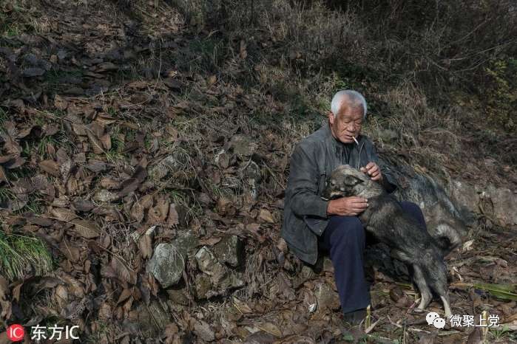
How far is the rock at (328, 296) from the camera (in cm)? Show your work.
Edge pixels: (324, 282), (324, 310)
True size ~ 25.9 cm
Size in the image = 310 - 282 = 28 px
Focal length ~ 480 px
Depth = focal length * true size / size in the image = 480 * 25.9 / 28 = 444.0 cm
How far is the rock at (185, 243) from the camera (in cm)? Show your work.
Edge pixels: (195, 232), (177, 250)
True size ~ 22.5 cm
Size in the image = sqrt((195 - 177)**2 + (250 - 232)**2) = 25 px
Depth = focal length * true size / size in the image = 480 * 22.5 / 25 = 432.0 cm
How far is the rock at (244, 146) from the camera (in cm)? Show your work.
Edge pixels: (230, 138), (254, 153)
True size ~ 30.7 cm
Size in the image = sqrt((254 - 230)**2 + (153 - 138)**2) = 28 px
Depth = focal length * true size / size in the image = 480 * 30.7 / 28 = 526.3 cm
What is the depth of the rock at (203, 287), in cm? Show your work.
Edge pixels: (202, 273), (202, 299)
True size ~ 22.4 cm
Size in the image = 299 - 273 = 26 px
Depth = focal length * true size / size in the image = 480 * 22.4 / 26 = 413.5 cm
